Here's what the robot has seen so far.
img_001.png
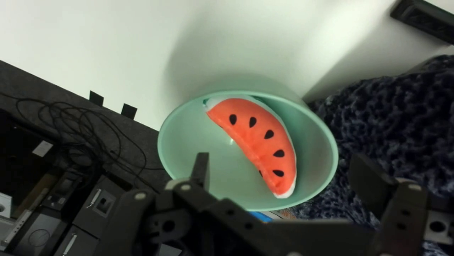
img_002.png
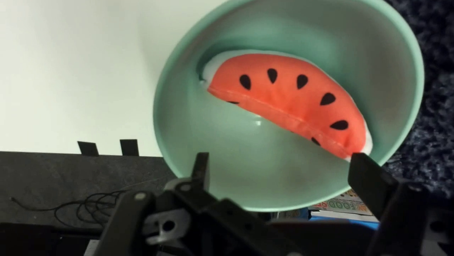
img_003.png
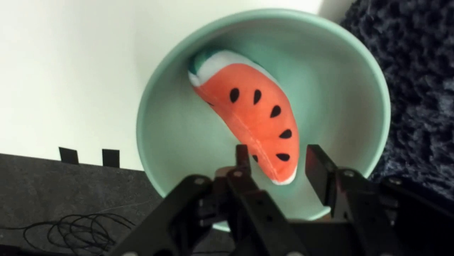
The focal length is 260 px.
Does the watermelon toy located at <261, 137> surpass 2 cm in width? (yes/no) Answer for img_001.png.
yes

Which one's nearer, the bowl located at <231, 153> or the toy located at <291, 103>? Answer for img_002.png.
Closer: the toy

